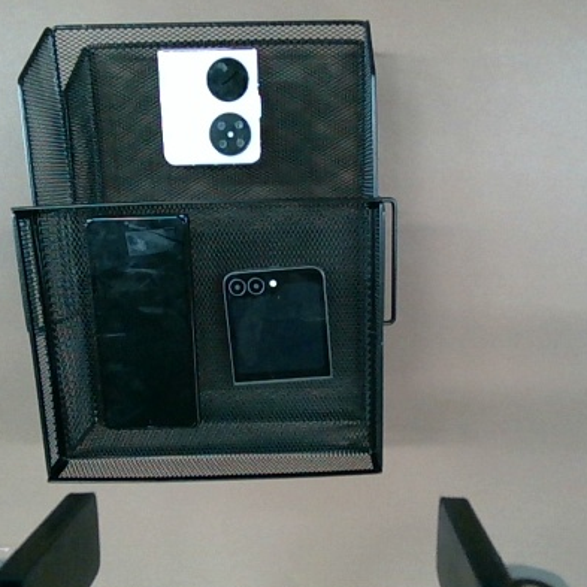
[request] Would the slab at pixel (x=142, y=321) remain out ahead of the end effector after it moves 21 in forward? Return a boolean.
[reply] False
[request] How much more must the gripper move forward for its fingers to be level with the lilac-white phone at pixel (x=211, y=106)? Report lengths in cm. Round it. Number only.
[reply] 29
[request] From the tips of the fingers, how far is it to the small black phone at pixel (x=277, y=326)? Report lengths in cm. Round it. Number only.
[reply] 25
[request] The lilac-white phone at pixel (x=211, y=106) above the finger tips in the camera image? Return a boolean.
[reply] True
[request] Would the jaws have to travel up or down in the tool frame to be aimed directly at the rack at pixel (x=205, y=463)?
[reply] down
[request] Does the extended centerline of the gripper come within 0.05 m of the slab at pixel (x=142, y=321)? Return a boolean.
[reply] False
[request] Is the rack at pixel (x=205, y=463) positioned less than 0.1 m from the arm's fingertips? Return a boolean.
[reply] False
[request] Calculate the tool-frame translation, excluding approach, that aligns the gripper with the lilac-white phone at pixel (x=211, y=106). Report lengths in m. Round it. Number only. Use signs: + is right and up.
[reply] -0.06, 0.17
